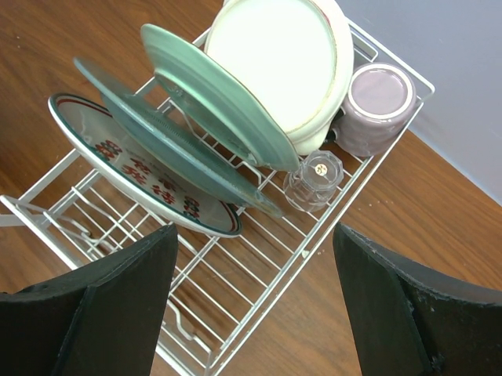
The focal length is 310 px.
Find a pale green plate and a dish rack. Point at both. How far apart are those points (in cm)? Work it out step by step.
Pale green plate: pixel (202, 89), depth ≈ 23.2 cm
Dish rack: pixel (229, 281), depth ≈ 40.6 cm
Difference across the image ≈ 19.5 cm
Depth difference = 40.6 - 23.2 = 17.4 cm
Distance = √(difference across the image² + depth difference²) = √(19.5² + 17.4²) = 26.1 cm
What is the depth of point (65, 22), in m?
0.483
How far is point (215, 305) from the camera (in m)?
0.397
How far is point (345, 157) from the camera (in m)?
0.466
